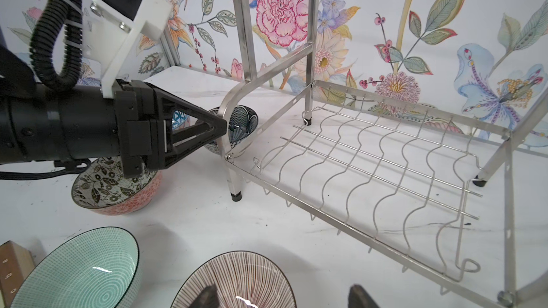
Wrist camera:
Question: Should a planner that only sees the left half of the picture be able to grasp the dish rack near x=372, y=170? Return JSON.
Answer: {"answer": "no"}

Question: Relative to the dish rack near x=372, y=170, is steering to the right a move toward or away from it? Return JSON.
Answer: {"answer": "toward"}

